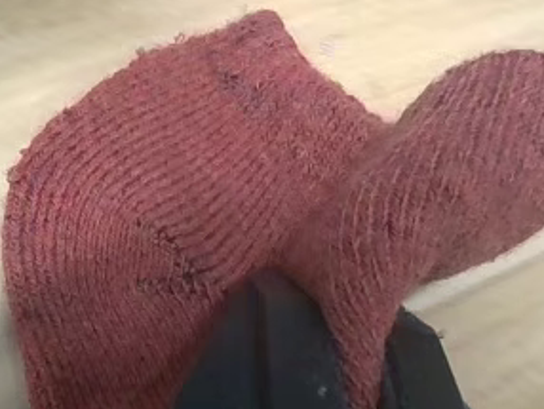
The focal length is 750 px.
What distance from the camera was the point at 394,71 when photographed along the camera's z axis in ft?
0.543

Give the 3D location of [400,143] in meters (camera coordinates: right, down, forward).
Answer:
(0.014, -0.007, 0.085)

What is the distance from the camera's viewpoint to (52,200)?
0.358 ft

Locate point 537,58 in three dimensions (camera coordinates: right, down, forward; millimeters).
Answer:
(32, -17, 92)

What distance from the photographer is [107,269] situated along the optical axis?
0.104 meters

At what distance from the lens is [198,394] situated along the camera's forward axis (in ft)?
0.218

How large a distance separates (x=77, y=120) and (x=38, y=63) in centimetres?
3.6

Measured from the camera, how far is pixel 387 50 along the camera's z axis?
169 mm

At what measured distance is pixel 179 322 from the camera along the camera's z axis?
0.101 meters

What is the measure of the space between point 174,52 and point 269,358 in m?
0.078

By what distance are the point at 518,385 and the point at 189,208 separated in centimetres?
5.9

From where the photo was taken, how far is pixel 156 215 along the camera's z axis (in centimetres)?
11.1

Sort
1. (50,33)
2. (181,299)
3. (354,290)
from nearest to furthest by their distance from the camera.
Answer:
1. (354,290)
2. (181,299)
3. (50,33)

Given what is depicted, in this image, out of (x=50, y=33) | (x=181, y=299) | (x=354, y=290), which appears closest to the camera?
(x=354, y=290)

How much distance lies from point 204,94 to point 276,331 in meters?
0.065

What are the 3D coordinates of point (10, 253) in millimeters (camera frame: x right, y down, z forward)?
(-37, 7, 105)

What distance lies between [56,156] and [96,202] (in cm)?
1.0

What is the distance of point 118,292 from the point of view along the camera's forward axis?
103 mm

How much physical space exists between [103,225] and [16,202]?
1.4 centimetres

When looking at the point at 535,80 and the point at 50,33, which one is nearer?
the point at 535,80

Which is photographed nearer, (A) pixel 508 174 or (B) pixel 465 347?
(A) pixel 508 174

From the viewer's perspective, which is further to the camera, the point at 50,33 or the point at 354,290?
the point at 50,33

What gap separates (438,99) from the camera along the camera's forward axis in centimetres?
8.9
